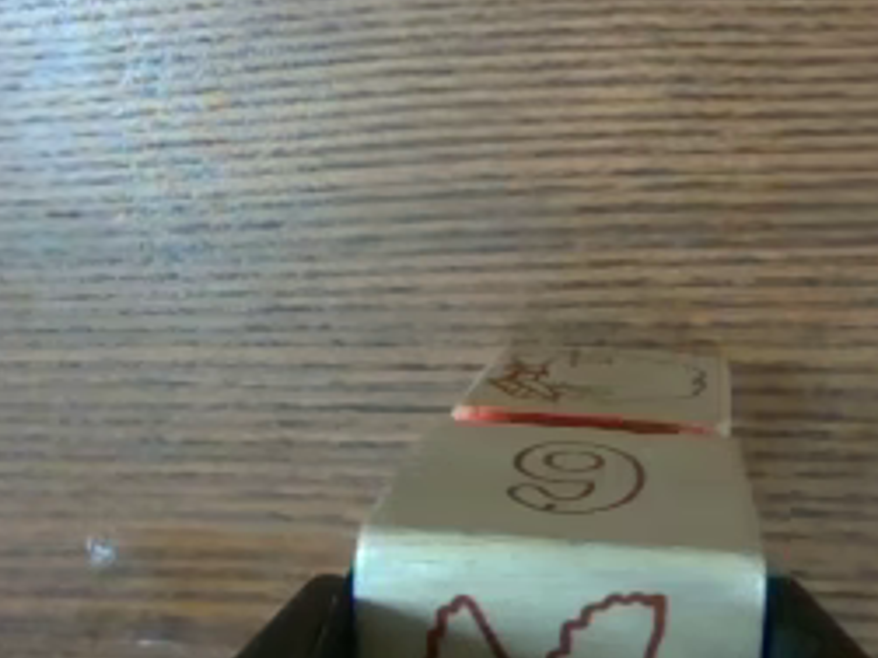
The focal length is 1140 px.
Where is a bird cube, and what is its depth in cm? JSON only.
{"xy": [561, 579], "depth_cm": 8.3}
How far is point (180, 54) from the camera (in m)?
0.152
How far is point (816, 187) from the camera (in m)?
0.142
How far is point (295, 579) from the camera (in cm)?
15.9
